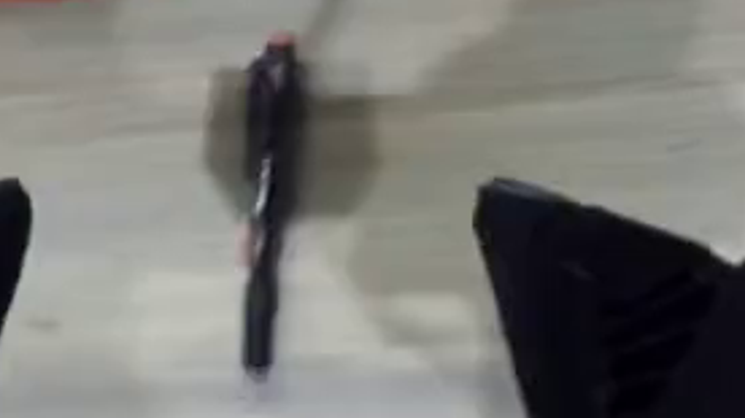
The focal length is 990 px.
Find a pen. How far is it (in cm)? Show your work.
Location: (273, 71)
Edge pixels: (272, 365), (276, 36)
Size in pixels = sqrt((276 - 272)**2 + (365 - 36)**2) = 329 px
Actual size ~ 12.9 cm
Depth = focal length * actual size / size in pixels = 990 * 12.9 / 329 = 38.8 cm
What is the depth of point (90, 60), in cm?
38.6
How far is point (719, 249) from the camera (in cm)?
35.2
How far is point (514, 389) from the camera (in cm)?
37.1
